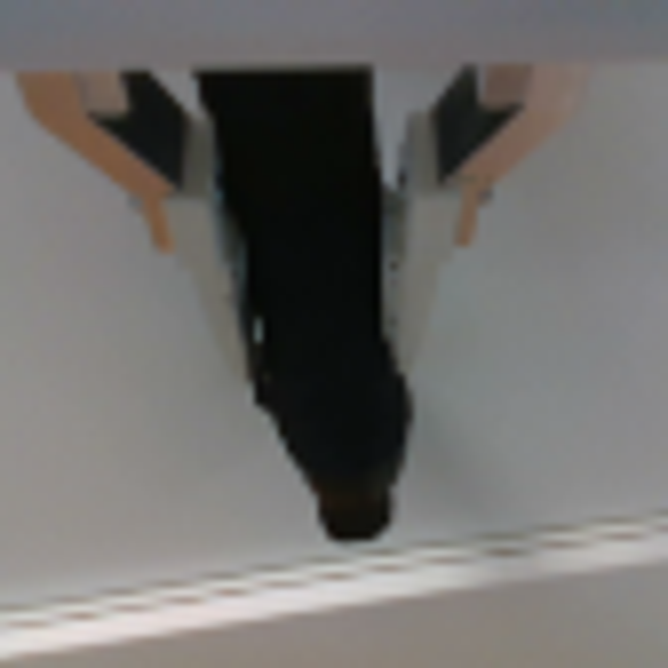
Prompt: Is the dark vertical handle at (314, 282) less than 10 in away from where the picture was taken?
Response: yes

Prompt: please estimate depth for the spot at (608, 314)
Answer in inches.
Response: 15.7 in

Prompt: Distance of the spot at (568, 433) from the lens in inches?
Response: 17.3 in

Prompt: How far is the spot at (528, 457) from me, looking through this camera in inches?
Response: 17.4 in

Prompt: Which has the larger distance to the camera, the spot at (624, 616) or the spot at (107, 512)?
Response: the spot at (624, 616)

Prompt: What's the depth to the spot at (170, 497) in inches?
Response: 16.1 in

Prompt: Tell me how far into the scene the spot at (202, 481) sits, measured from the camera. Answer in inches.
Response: 16.0 in

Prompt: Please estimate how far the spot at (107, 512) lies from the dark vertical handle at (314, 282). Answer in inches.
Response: 10.5 in

